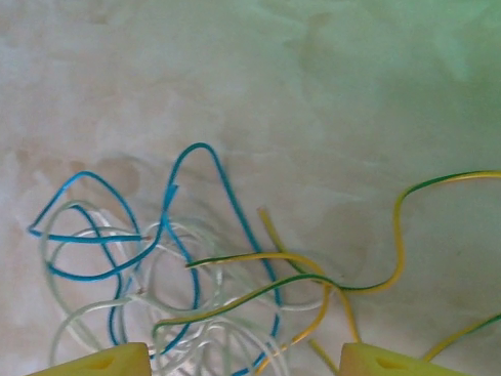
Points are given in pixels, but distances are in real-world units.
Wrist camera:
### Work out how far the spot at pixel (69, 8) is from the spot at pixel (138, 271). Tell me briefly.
Best guess: 13.0 cm.

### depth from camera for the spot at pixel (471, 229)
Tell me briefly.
12.6 cm or so.

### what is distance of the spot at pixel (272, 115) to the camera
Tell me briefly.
Depth: 15.3 cm.

